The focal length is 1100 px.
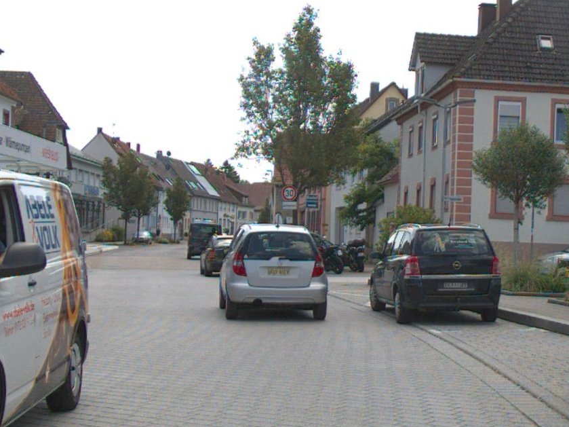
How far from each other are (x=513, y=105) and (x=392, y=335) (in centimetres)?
2720

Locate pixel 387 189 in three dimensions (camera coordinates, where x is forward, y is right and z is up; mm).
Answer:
(57330, 5411, 1196)

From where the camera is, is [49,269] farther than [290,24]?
No

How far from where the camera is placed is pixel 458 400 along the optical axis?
9.86 meters

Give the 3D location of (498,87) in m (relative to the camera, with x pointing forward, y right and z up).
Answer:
(41.76, 8.24, 4.66)

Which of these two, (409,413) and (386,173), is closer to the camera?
(409,413)

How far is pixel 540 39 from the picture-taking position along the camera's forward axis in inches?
1717

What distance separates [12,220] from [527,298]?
53.1 ft

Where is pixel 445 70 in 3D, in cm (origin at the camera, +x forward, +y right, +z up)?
(4934, 730, 615)

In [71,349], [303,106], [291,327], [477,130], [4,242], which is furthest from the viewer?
[303,106]

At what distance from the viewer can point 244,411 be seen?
9318 millimetres

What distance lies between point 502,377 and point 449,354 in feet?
7.61

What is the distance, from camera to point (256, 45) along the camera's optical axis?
45.0 metres

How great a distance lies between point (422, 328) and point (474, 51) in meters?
30.1

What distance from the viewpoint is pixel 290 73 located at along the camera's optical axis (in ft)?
140

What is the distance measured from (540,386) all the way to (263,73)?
35.4 m

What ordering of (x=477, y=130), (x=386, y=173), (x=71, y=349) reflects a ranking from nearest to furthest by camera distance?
(x=71, y=349), (x=477, y=130), (x=386, y=173)

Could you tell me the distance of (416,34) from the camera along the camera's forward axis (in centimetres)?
5032

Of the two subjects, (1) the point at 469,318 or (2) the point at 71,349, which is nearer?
(2) the point at 71,349

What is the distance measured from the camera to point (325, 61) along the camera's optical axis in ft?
150

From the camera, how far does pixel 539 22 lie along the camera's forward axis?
44226 mm

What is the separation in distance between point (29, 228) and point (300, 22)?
123 ft

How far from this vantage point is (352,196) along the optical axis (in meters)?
61.2
